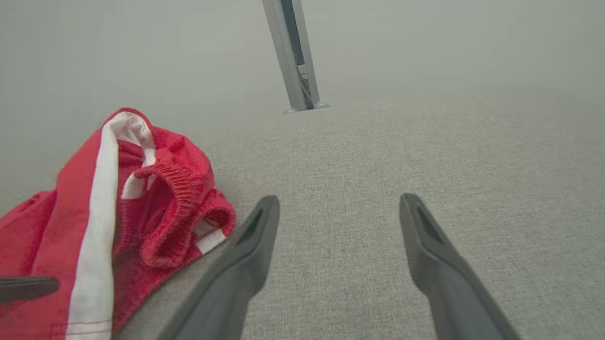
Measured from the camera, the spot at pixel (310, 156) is 0.309 m away.
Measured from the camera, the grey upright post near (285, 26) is 0.638 m away.
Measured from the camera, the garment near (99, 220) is 0.192 m away.
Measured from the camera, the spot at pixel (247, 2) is 0.608 m away.
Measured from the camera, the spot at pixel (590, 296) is 0.142 m away.
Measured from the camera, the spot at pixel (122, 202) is 0.208 m away.
